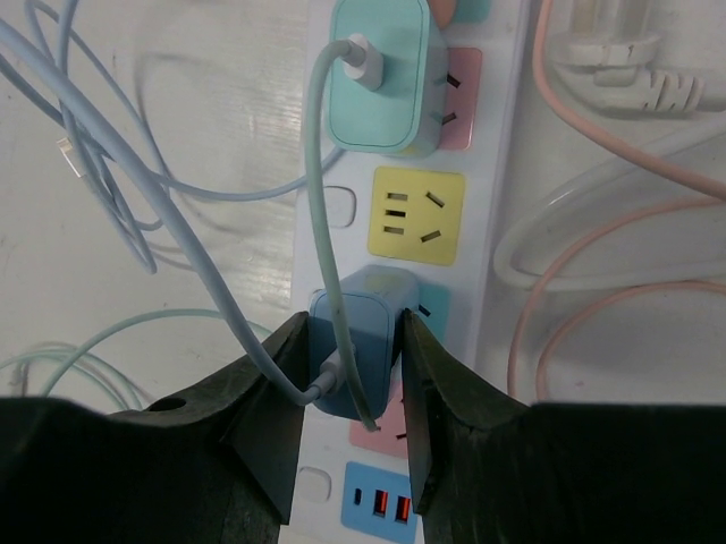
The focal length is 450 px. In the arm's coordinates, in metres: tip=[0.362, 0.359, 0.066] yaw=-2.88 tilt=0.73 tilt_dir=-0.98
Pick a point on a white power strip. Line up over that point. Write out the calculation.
White power strip: pixel (486, 232)
Going straight down, the gripper lands at: (356, 324)
Gap right in the image ≈ 0.040 m
Gap up in the image ≈ 0.029 m
Image right, in the arm's axes = (cos(yaw), sin(yaw)) = (cos(-2.88), sin(-2.88)) = (-0.966, -0.259)
Image up, in the arm's axes = (-sin(yaw), cos(yaw)) = (0.259, -0.966)
Move = gap right × image right + gap up × image up = 0.040 × (-0.966, -0.259) + 0.029 × (0.259, -0.966) = (-0.031, -0.038) m
New position = tip + move = (0.362, 0.359) + (-0.031, -0.038) = (0.331, 0.321) m
Length of the move = √((-0.031)² + (-0.038)²) = 0.049 m
Lined up before the move (within 0.02 m)? 0.049 ≥ 0.02, so no
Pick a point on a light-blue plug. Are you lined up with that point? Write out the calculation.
Light-blue plug: pixel (363, 312)
Going straight down, the gripper lands at: (356, 324)
Gap right in the image ≈ 0.008 m
Gap up in the image ≈ 0.009 m
Image right, in the arm's axes = (cos(yaw), sin(yaw)) = (cos(-2.88), sin(-2.88)) = (-0.966, -0.259)
Image up, in the arm's axes = (-sin(yaw), cos(yaw)) = (0.259, -0.966)
Move = gap right × image right + gap up × image up = 0.008 × (-0.966, -0.259) + 0.009 × (0.259, -0.966) = (-0.005, -0.011) m
New position = tip + move = (0.362, 0.359) + (-0.005, -0.011) = (0.357, 0.348) m
Length of the move = √((-0.005)² + (-0.011)²) = 0.012 m
Lined up (within 0.02 m)? 0.012 < 0.02, so yes
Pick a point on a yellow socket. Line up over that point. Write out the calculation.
Yellow socket: pixel (416, 215)
Going straight down, the gripper lands at: (356, 324)
Gap right in the image ≈ 0.014 m
Gap up in the image ≈ 0.034 m
Image right, in the arm's axes = (cos(yaw), sin(yaw)) = (cos(-2.88), sin(-2.88)) = (-0.966, -0.259)
Image up, in the arm's axes = (-sin(yaw), cos(yaw)) = (0.259, -0.966)
Move = gap right × image right + gap up × image up = 0.014 × (-0.966, -0.259) + 0.034 × (0.259, -0.966) = (-0.005, -0.036) m
New position = tip + move = (0.362, 0.359) + (-0.005, -0.036) = (0.357, 0.323) m
Length of the move = √((-0.005)² + (-0.036)²) = 0.036 m
Lined up before the move (within 0.02 m)? 0.036 ≥ 0.02, so no
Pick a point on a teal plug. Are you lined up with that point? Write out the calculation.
Teal plug: pixel (388, 117)
Going straight down, the gripper lands at: (356, 324)
Gap right in the image ≈ 0.014 m
Gap up in the image ≈ 0.065 m
Image right, in the arm's axes = (cos(yaw), sin(yaw)) = (cos(-2.88), sin(-2.88)) = (-0.966, -0.259)
Image up, in the arm's axes = (-sin(yaw), cos(yaw)) = (0.259, -0.966)
Move = gap right × image right + gap up × image up = 0.014 × (-0.966, -0.259) + 0.065 × (0.259, -0.966) = (0.003, -0.066) m
New position = tip + move = (0.362, 0.359) + (0.003, -0.066) = (0.365, 0.293) m
Length of the move = √(0.003² + (-0.066)²) = 0.066 m
Lined up (within 0.02 m)? 0.066 ≥ 0.02, so no
